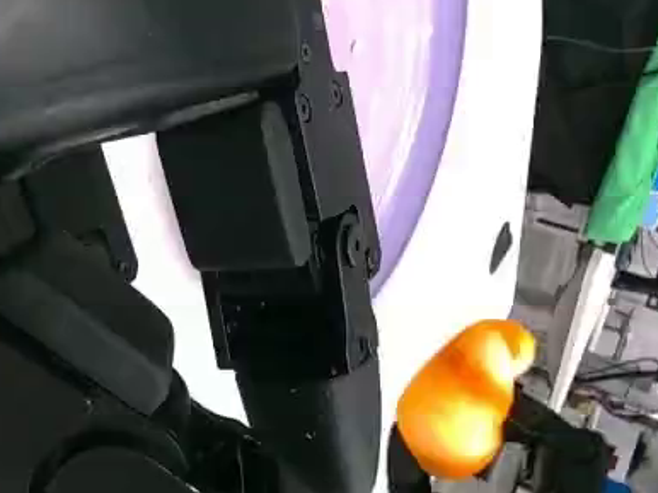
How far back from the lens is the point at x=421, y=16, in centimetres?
34.4cm

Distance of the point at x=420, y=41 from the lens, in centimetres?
35.2cm

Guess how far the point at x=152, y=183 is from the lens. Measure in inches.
8.7in

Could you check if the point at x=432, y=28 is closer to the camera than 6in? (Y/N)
N

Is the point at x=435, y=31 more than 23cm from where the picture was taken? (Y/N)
Y

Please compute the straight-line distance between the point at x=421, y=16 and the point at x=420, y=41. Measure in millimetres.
13mm

